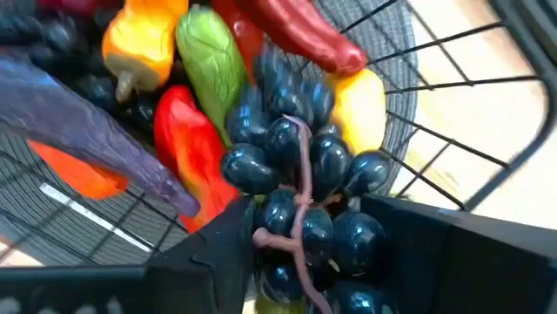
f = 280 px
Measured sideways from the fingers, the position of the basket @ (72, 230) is 19.1 centimetres to the left.
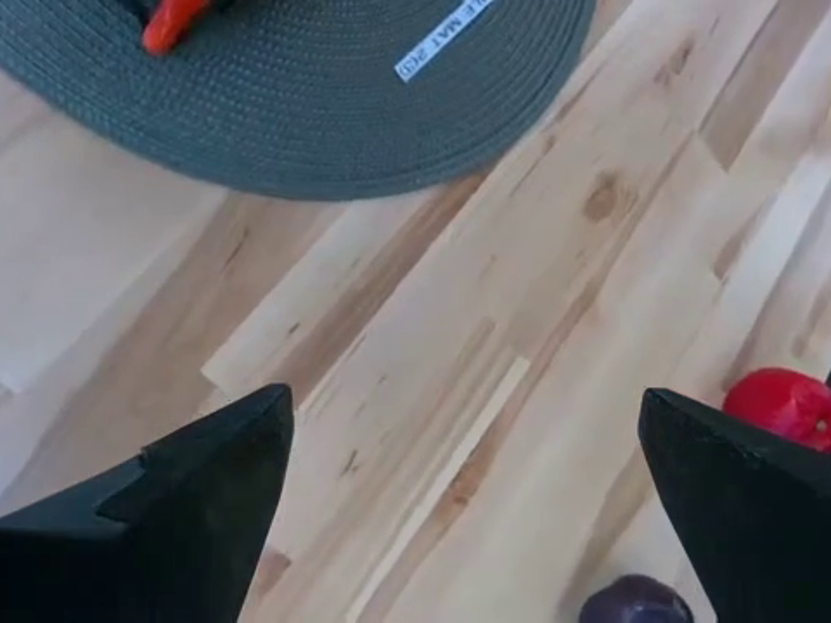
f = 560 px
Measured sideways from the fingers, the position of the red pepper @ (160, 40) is 11.3 centimetres to the left.
